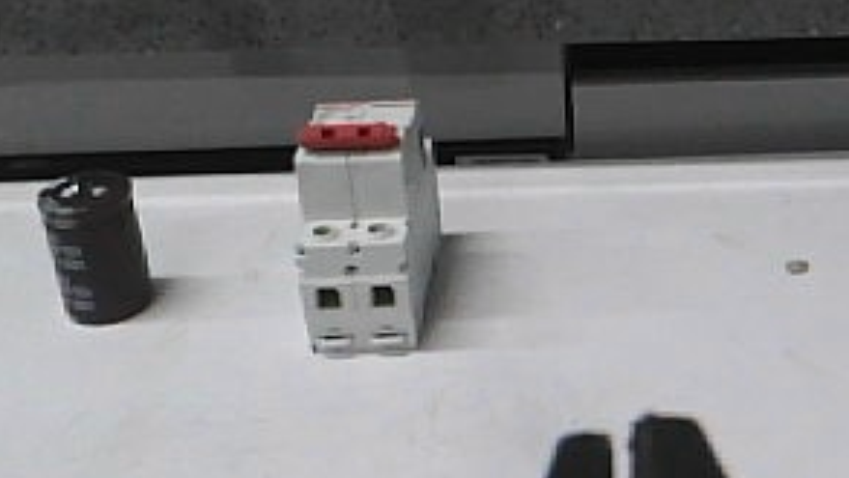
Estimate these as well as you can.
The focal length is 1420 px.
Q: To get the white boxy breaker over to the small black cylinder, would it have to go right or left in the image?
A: left
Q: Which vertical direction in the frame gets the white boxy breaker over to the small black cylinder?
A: down
